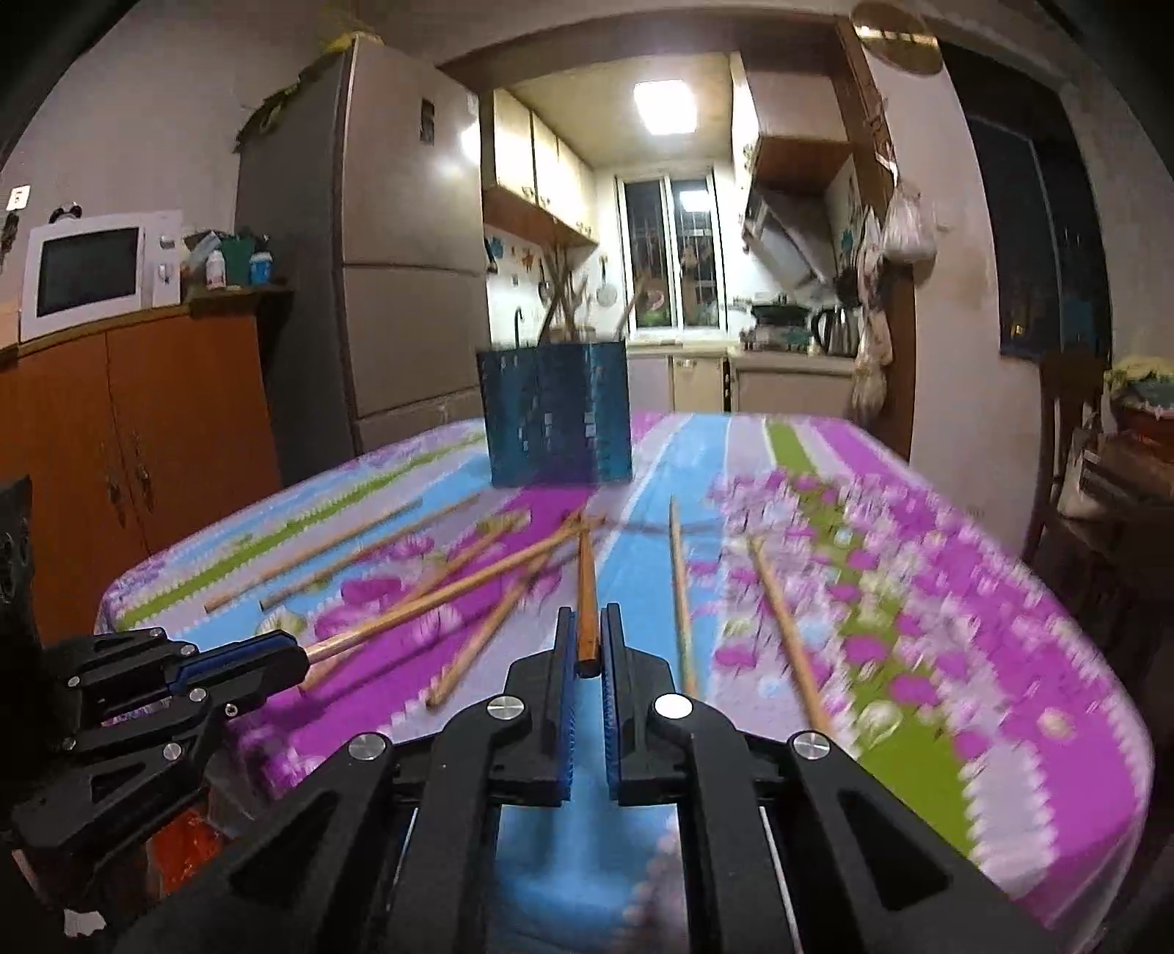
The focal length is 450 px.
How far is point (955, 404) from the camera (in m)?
1.04
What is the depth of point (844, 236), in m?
1.50
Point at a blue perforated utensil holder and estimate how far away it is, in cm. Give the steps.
Pixel: (556, 402)
Edges: (486, 419), (629, 410)
Span in pixels = √((629 − 486)² + (419 − 410)²) = 143 px
True span ≈ 13.8 cm
Distance = focal length × true span ÷ span in pixels = 450 × 13.8 ÷ 143 = 43.4 cm
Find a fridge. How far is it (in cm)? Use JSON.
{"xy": [360, 187], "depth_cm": 74.7}
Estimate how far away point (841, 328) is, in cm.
142.2
